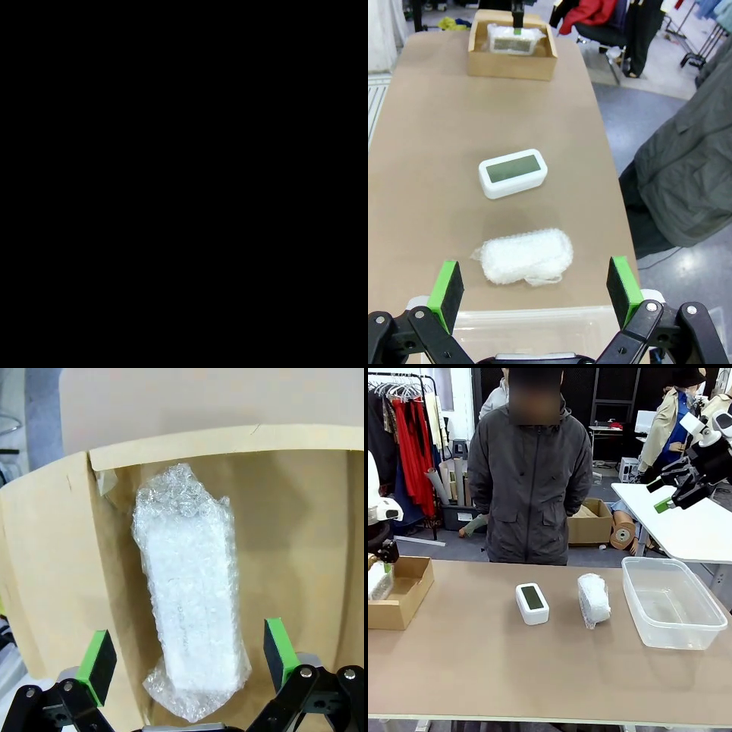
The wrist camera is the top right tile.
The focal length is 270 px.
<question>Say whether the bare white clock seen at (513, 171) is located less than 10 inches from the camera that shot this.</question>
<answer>No.</answer>
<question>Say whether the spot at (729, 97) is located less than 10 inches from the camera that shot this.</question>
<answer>No.</answer>
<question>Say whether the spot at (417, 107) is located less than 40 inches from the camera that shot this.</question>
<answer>Yes.</answer>
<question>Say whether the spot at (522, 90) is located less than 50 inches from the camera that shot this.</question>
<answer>Yes.</answer>
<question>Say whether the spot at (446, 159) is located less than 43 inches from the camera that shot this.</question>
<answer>Yes.</answer>
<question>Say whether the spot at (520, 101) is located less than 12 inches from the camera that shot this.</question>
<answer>No.</answer>
